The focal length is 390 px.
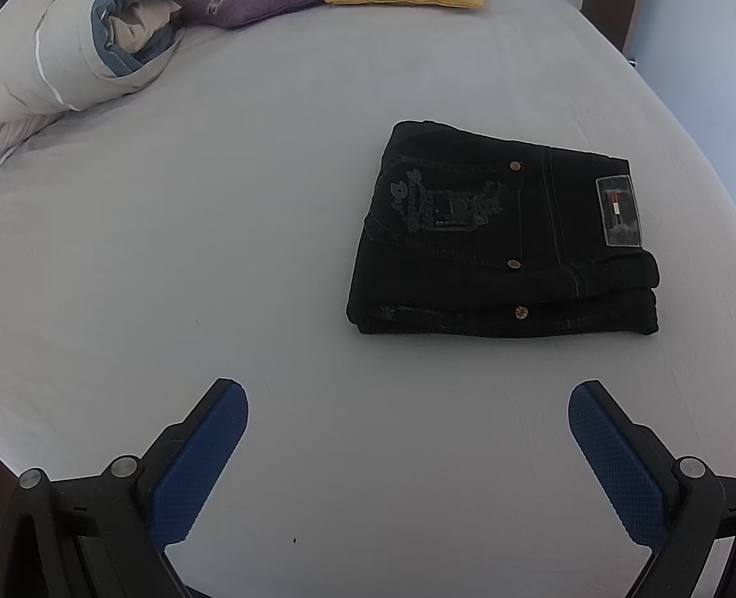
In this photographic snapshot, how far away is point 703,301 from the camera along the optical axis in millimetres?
200

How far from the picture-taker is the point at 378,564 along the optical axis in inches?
5.55

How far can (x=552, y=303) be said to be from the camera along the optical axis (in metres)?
0.185

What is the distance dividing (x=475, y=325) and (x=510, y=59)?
46.9cm

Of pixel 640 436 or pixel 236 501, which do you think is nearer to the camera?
pixel 640 436

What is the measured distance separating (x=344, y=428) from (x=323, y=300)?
0.258 ft

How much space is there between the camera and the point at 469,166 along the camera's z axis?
0.247m

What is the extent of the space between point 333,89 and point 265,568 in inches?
17.81

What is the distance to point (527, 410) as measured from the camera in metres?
0.177

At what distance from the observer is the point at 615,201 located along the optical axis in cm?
21.7

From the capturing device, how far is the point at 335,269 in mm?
243

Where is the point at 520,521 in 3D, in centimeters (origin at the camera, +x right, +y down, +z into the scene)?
(6.5, 10.1, 14.5)

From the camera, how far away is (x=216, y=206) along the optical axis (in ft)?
0.968

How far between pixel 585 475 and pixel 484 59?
52.2cm

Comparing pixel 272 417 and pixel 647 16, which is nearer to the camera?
pixel 272 417

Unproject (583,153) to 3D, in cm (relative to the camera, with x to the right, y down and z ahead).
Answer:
(15.8, -10.7, 24.4)

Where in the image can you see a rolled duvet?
(69,51)

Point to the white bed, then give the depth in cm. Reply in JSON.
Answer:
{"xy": [227, 217], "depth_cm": 28.5}

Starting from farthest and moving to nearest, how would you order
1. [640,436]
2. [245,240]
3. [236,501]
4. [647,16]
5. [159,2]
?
[647,16]
[159,2]
[245,240]
[236,501]
[640,436]
